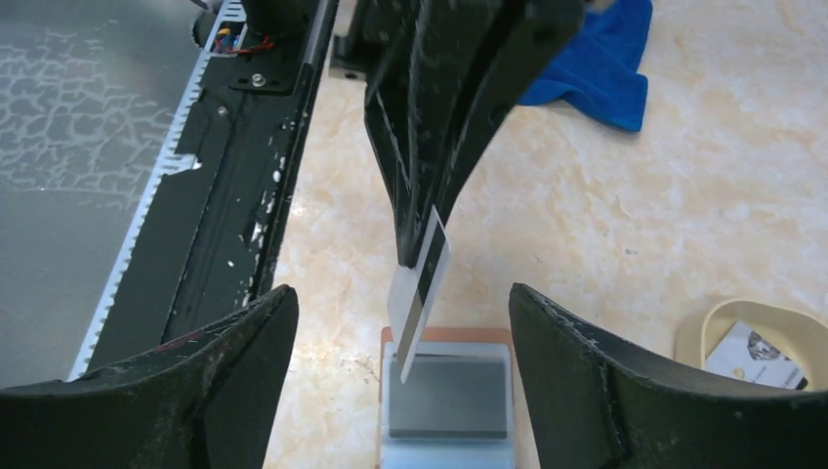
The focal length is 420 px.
If we cropped this photo down to only its right half, would the part of the oval tan tray at (792, 329) still be in it?
A: yes
B: no
A
If a spotlight crossed the photo starting at the right edge, would it light the oval tan tray at (792, 329) before or after lighting the centre?
A: before
B: after
A
